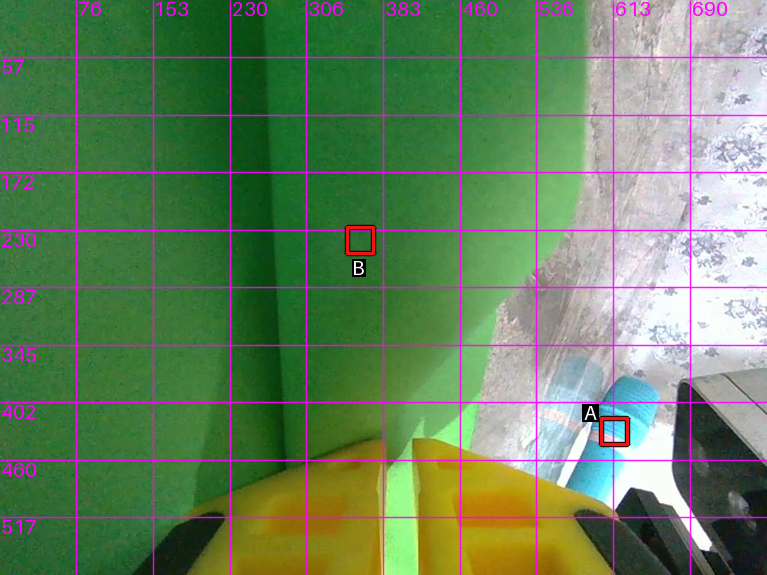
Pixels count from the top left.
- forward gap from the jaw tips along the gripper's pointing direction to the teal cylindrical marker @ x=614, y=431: 9.6 inches.
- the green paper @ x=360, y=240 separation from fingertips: 1.9 inches.
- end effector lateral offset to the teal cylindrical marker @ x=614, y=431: 7.5 inches right.
